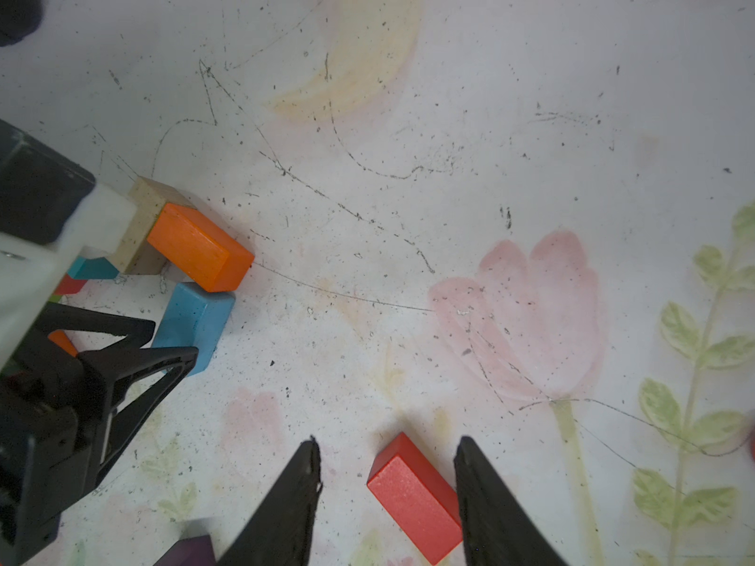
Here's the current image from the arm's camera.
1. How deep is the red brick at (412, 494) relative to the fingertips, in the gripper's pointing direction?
5.2 centimetres.
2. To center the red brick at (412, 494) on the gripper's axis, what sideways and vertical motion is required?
1.6 centimetres right and 10.2 centimetres down.
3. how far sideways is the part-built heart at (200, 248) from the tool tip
12.4 centimetres left.
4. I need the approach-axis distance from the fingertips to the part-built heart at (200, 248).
13.4 centimetres.
